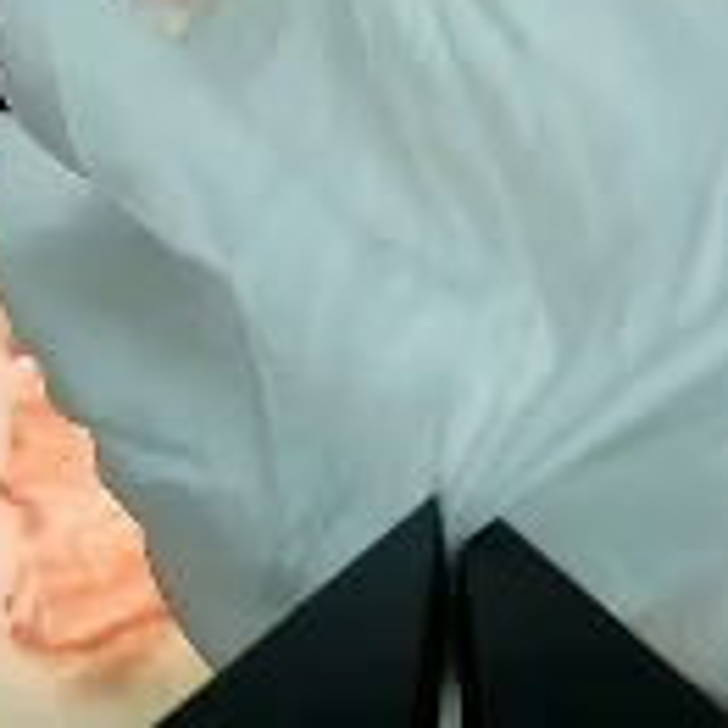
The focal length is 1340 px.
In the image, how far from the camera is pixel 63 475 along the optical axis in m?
0.459

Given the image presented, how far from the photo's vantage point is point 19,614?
0.452m

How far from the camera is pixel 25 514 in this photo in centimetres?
45.6

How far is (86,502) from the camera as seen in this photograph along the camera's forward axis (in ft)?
1.505

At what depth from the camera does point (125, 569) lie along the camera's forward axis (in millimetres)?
456

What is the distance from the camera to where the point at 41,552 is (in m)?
0.454

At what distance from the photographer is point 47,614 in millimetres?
452

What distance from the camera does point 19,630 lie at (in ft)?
1.472

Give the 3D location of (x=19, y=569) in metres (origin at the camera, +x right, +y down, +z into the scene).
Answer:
(-0.116, 0.069, 0.454)

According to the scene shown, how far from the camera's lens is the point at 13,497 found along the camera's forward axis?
1.498ft
